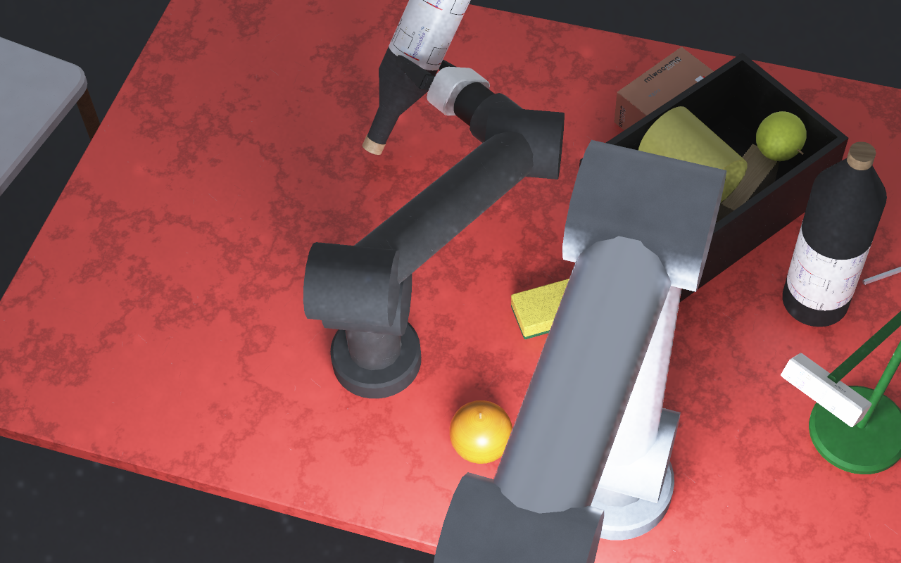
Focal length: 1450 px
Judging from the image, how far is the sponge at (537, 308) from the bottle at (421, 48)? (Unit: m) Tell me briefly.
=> Somewhere around 0.39 m.
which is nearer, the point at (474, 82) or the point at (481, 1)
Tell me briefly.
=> The point at (474, 82), it seems.
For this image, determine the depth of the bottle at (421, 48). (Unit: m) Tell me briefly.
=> About 1.96 m.
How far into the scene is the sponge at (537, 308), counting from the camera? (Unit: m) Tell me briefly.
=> 1.90 m, roughly.
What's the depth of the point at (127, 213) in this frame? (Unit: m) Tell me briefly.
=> About 2.05 m.
